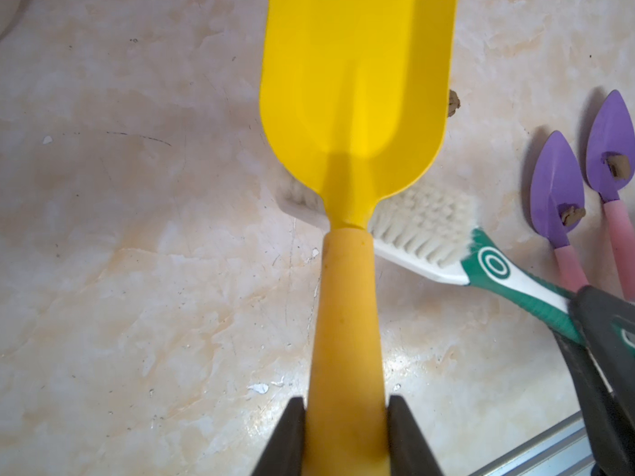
**Depth estimate for the brush at <422, 235>, please. [inches] Round it. Digits only.**
5

**Tell me the distance between the point at <31, 140> and the brush at <422, 235>. [inches] Round it. Digits only.**
12

**is the camera less than 2 inches away from the yellow hand trowel at <356, 90>
(yes/no)**
No.

**So how far away from us is the point at <102, 43> in this picture in inches? Round it. Digits only.**
10

**Report the depth value at the point at <306, 336>. [inches] Round it. Digits only.**
11

**The point at <27, 450> — depth in inches? Round it. Digits only.**
10

